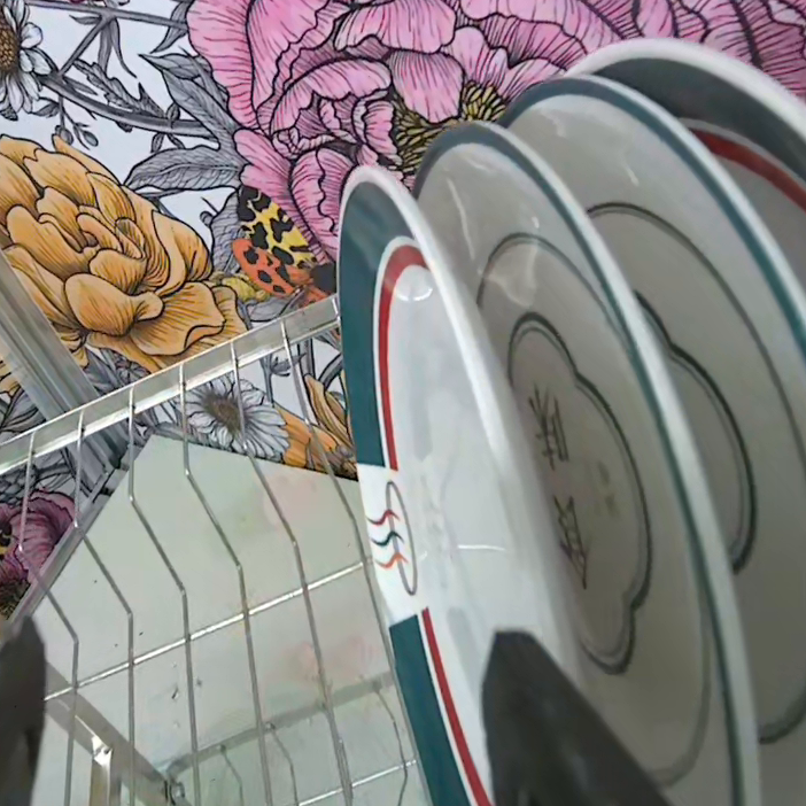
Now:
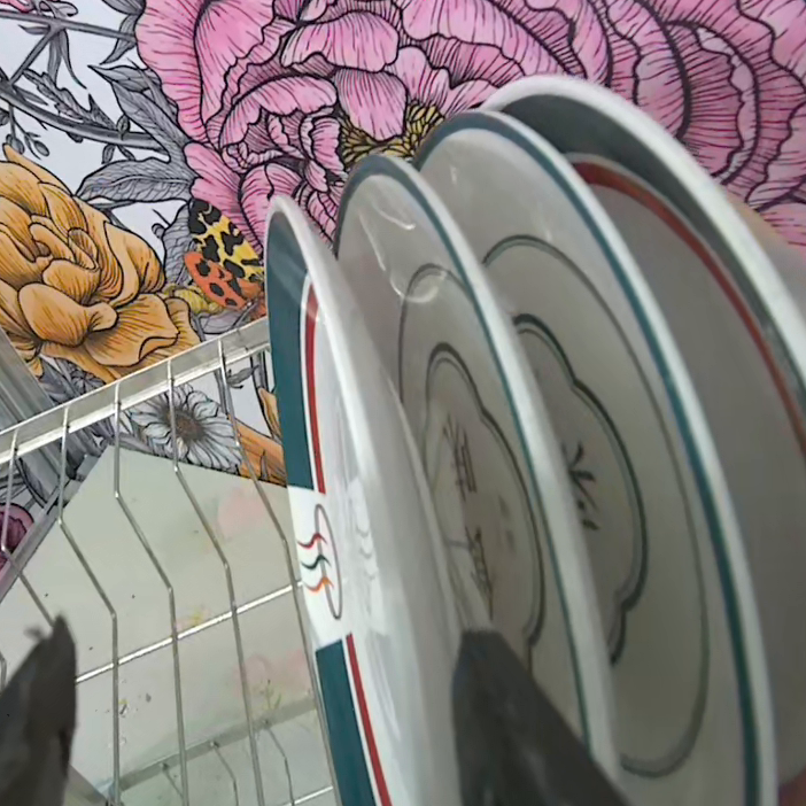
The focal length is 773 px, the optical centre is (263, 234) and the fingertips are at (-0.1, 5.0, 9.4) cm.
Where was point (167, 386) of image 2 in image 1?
[222, 370]
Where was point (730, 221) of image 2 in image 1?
out of view
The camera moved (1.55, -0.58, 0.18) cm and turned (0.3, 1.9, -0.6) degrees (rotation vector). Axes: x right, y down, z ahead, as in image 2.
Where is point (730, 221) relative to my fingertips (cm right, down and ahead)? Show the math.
Same point in image 1: out of view, so can't triangulate
Estimated depth: about 12.7 cm
Right of the camera = (x - centre x) * depth / focal length = (730 - 263) * 12.7 / 773 = 7.7 cm
Down from the camera = (y - centre y) * depth / focal length = (221 - 234) * 12.7 / 773 = -0.2 cm
Offset = (right, down, depth) - fingertips = (7.7, -0.2, 12.7) - (-0.1, 5.0, 9.4) = (7.8, -5.2, 3.3) cm
Between the fingers? no
